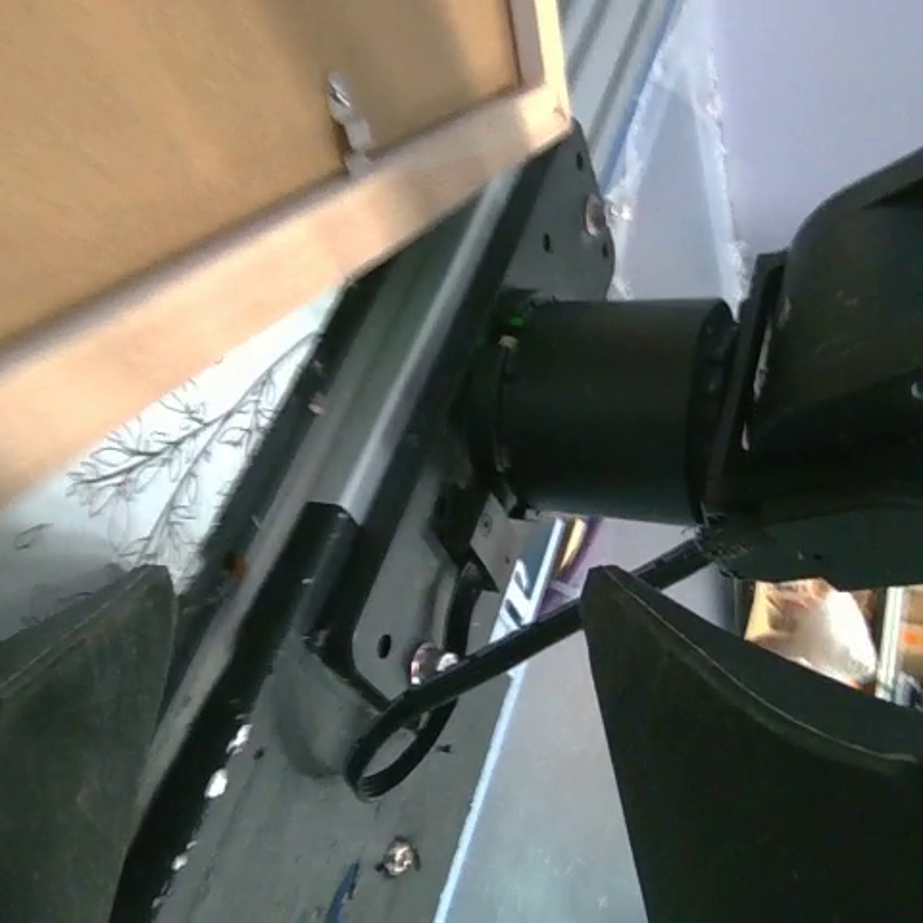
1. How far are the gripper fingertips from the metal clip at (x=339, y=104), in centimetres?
Approx. 10.5 centimetres
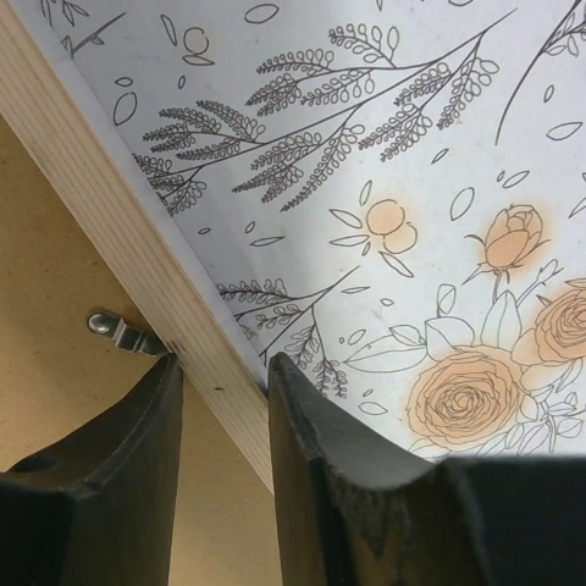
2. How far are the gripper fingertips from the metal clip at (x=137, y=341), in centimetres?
Approx. 2.5 centimetres
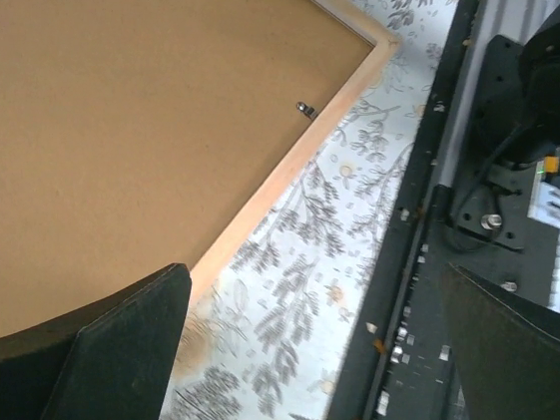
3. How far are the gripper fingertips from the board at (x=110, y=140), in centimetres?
Approx. 22.0 centimetres
